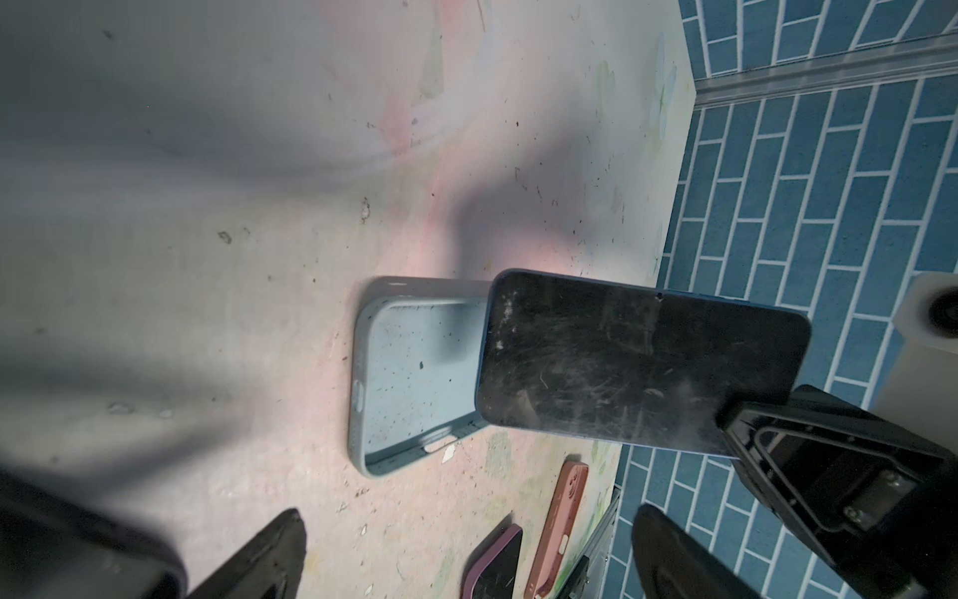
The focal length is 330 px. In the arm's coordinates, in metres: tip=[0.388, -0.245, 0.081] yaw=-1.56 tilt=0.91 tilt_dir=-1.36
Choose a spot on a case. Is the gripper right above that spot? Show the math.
Case: pixel (410, 373)
Spot straight below the gripper: (329, 431)
Offset right in the picture ≈ 0.041 m
Offset up in the picture ≈ 0.009 m
Picture right, in the arm's axes = (cos(yaw), sin(yaw)) = (cos(-1.56), sin(-1.56)) = (0.011, -1.000)
Picture up, in the arm's axes = (-sin(yaw), cos(yaw)) = (1.000, 0.011)
Move = offset right × picture right + offset up × picture up = 0.041 × (0.011, -1.000) + 0.009 × (1.000, 0.011) = (0.009, -0.041) m
Target = tip + move = (0.388, -0.245) + (0.009, -0.041) = (0.397, -0.286) m
Length of the move = √(0.009² + (-0.041)²) = 0.042 m
Lined up (within 0.02 m)? 0.042 ≥ 0.02, so no
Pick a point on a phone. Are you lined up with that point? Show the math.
Phone: pixel (637, 358)
Spot straight below the gripper: (329, 431)
Offset right in the picture ≈ 0.085 m
Offset up in the picture ≈ 0.024 m
Picture right, in the arm's axes = (cos(yaw), sin(yaw)) = (cos(-1.56), sin(-1.56)) = (0.011, -1.000)
Picture up, in the arm's axes = (-sin(yaw), cos(yaw)) = (1.000, 0.011)
Move = offset right × picture right + offset up × picture up = 0.085 × (0.011, -1.000) + 0.024 × (1.000, 0.011) = (0.025, -0.085) m
Target = tip + move = (0.388, -0.245) + (0.025, -0.085) = (0.413, -0.330) m
Length of the move = √(0.025² + (-0.085)²) = 0.089 m
Lined up (within 0.02 m)? 0.089 ≥ 0.02, so no
